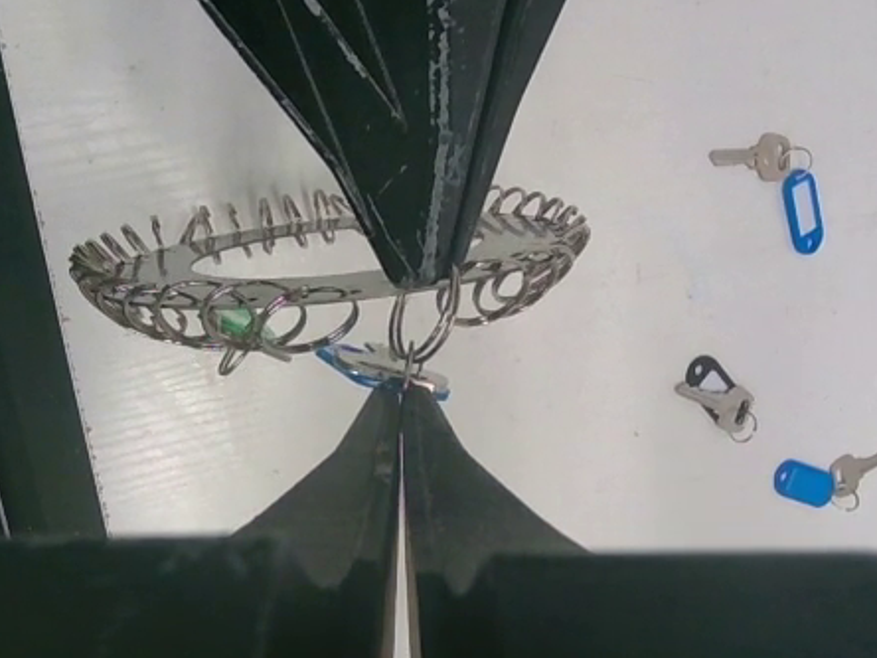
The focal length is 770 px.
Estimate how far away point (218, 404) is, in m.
0.322
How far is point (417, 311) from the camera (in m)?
0.339
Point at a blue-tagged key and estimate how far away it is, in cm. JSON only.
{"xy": [802, 202], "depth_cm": 42.3}
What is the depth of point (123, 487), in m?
0.313
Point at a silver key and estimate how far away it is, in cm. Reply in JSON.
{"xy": [767, 157], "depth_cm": 41.0}
